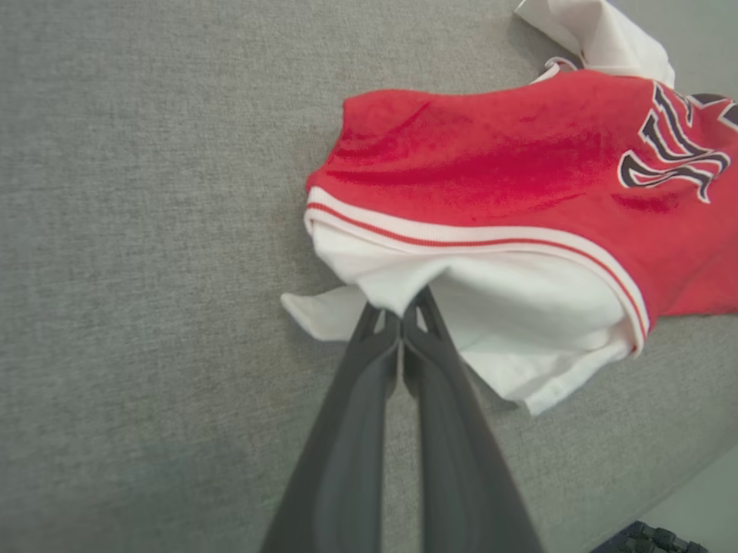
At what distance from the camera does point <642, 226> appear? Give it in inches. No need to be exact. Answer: Roughly 7 in from the viewpoint.
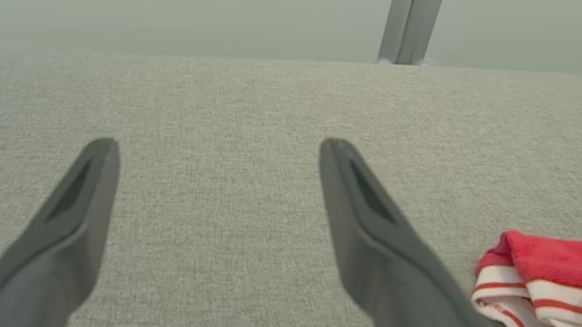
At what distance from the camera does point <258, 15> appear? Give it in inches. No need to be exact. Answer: Roughly 29 in from the viewpoint.
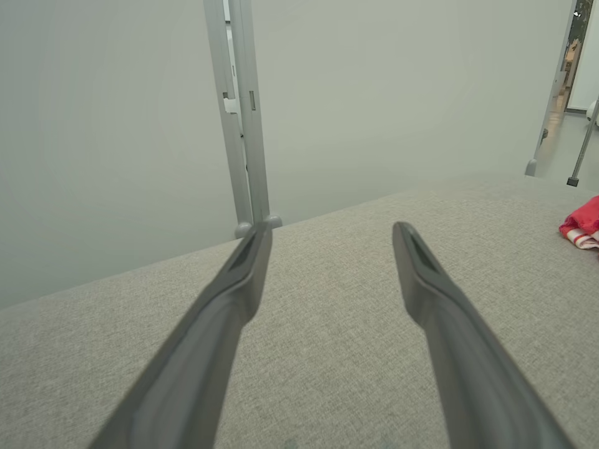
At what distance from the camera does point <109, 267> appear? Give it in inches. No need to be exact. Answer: Roughly 22 in from the viewpoint.
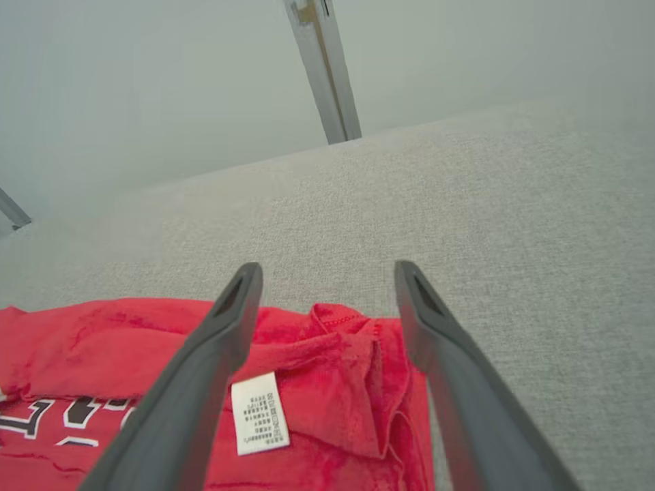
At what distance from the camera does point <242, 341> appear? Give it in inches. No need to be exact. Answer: Roughly 3 in from the viewpoint.
